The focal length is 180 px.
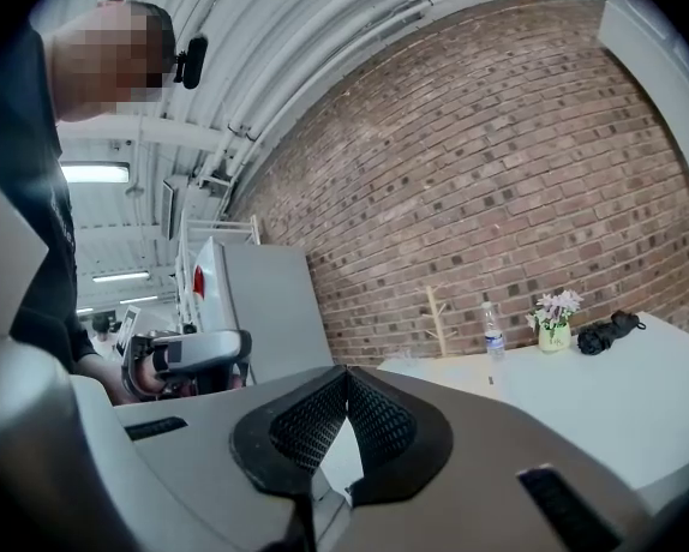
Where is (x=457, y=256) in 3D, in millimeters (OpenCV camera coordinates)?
(461, -81, 660)

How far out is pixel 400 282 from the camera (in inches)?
32.52

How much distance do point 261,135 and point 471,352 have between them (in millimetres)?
1922

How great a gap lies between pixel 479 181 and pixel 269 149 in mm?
1727

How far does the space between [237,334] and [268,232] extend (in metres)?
1.537

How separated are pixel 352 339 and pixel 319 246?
0.601 m

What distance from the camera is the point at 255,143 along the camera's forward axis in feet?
3.905

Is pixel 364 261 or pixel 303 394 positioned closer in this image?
pixel 303 394

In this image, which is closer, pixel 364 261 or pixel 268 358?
pixel 268 358

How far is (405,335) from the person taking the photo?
829 mm

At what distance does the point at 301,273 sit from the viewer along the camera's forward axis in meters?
1.049

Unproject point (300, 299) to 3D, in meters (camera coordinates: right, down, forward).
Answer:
(-0.246, 0.131, 0.990)

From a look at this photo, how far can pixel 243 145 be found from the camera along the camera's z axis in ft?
3.849

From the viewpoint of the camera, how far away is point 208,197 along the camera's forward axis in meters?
1.673

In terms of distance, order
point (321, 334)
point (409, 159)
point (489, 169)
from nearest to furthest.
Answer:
point (489, 169) < point (409, 159) < point (321, 334)

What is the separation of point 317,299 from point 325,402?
1.115 metres

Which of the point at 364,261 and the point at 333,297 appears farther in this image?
the point at 333,297

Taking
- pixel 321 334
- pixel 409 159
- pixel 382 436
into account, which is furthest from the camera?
pixel 321 334

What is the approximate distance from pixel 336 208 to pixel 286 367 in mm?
902

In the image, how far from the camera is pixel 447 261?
27.14 inches

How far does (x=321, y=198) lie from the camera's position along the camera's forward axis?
1.085 meters

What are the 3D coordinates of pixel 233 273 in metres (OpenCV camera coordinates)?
(-0.492, -0.014, 0.729)

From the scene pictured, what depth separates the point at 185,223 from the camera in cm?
101.4
